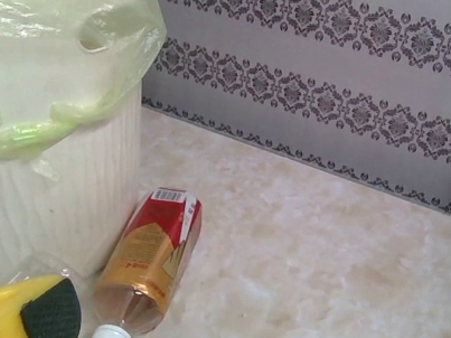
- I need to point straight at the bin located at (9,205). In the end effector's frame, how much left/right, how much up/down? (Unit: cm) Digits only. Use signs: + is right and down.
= -22.9, 12.7
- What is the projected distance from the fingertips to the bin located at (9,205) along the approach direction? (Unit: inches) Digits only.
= 8.7
